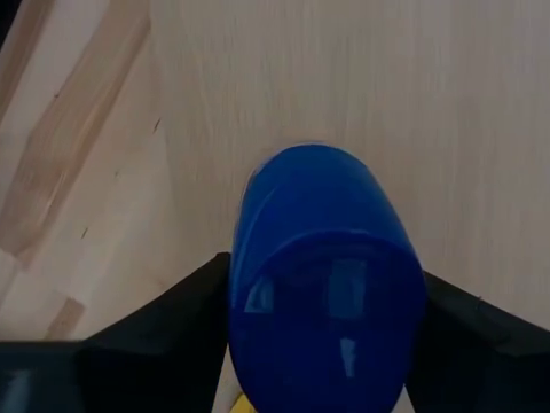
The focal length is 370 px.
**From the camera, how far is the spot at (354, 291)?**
Maybe 73 millimeters.

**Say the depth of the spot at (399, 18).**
153 millimeters from the camera.

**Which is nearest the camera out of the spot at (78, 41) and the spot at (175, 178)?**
The nearer one is the spot at (175, 178).

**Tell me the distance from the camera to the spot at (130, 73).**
Looks like 205 millimeters.

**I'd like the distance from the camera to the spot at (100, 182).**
Close to 215 millimeters.

